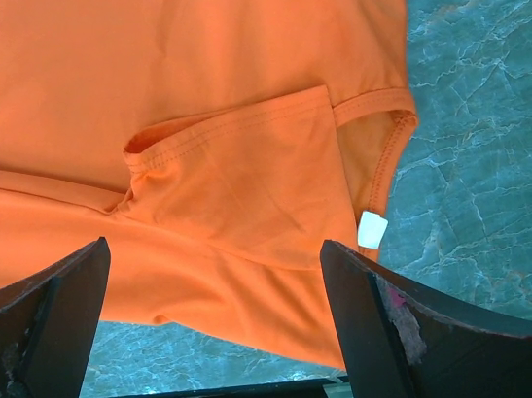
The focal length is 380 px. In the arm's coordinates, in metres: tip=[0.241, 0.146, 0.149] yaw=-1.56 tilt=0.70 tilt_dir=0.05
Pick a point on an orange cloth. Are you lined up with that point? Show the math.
Orange cloth: pixel (211, 116)
Spot straight below the gripper: (222, 196)
Offset right in the image ≈ -0.008 m
Offset up in the image ≈ 0.058 m
Image right, in the arm's axes = (cos(yaw), sin(yaw)) = (cos(-1.56), sin(-1.56)) = (0.011, -1.000)
Image up, in the arm's axes = (-sin(yaw), cos(yaw)) = (1.000, 0.011)
Move = offset right * image right + offset up * image up = -0.008 * (0.011, -1.000) + 0.058 * (1.000, 0.011) = (0.058, 0.009) m
Target = tip + move = (0.241, 0.146) + (0.058, 0.009) = (0.299, 0.155) m
Length of the move = sqrt(0.058^2 + 0.009^2) = 0.059 m
Lined up (within 0.02 m)? 0.059 >= 0.02, so no
